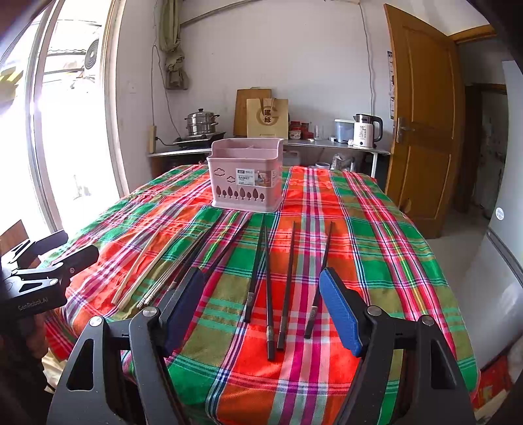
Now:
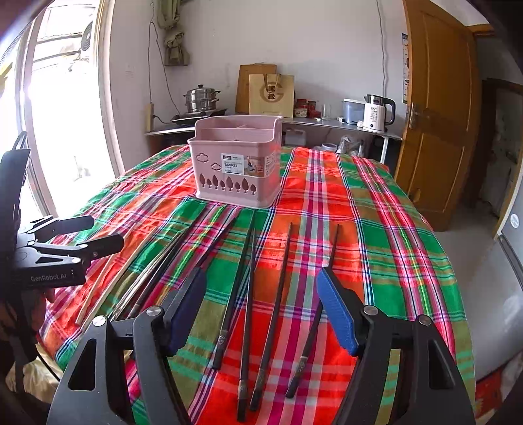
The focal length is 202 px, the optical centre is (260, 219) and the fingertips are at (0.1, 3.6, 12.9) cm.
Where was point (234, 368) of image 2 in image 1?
[261, 320]
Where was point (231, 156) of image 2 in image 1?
[244, 170]
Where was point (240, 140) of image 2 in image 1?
[250, 157]
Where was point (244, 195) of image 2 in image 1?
[254, 202]
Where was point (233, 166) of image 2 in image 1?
[245, 179]
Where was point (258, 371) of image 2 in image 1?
[281, 320]
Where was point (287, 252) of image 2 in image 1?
[293, 241]
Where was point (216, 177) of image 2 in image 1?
[231, 188]
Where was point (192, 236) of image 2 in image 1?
[214, 233]
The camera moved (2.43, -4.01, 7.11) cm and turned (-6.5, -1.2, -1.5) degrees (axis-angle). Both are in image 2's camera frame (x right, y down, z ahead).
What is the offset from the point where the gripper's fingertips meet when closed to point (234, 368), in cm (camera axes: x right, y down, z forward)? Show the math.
Same point in image 1: (261, 320)
Lens distortion: too large to triangulate
Depth: about 13.2 cm
Right of the camera: about -2.1 cm
Down from the camera: about 12.4 cm
From the fingertips = (right, down, depth) - fingertips = (-2.1, 12.4, 13.2) - (0.1, 3.6, 12.9) = (-2.2, 8.8, 0.3) cm
Between the fingers? no
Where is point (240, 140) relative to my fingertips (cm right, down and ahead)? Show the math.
Same point in image 1: (250, 157)
Lens distortion: too large to triangulate
Depth: about 32.3 cm
Right of the camera: about -3.3 cm
Down from the camera: about -13.4 cm
From the fingertips = (right, down, depth) - fingertips = (-3.3, -13.4, 32.3) - (0.1, 3.6, 12.9) = (-3.4, -17.0, 19.4) cm
Between the fingers? no
